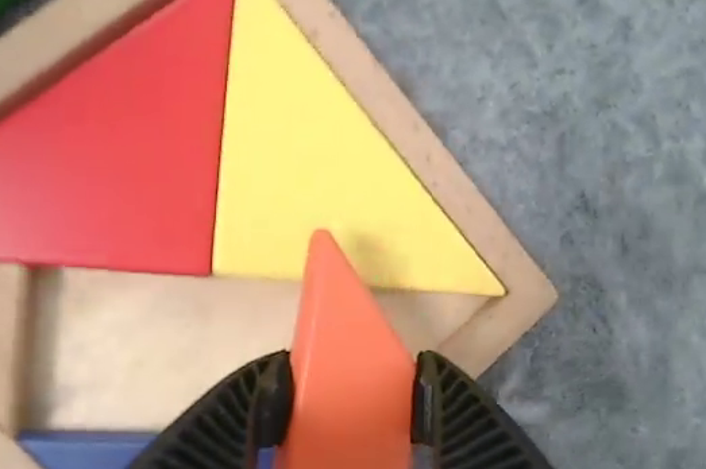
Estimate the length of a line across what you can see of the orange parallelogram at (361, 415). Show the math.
Actual size ≈ 2.6 cm
Edge pixels: (291, 406), (412, 423)
Apparent size = sqrt((412 - 291)^2 + (423 - 406)^2) = 122 px
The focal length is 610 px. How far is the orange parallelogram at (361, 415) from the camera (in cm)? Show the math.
Depth = focal length * actual size / apparent size = 610 * 2.6 / 122 = 13.0 cm
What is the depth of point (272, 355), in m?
0.123
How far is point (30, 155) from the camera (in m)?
0.124
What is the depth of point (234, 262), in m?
0.132
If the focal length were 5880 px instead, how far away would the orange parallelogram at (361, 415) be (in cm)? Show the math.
Depth = focal length * actual size / apparent size = 5880 * 2.6 / 122 = 125.3 cm
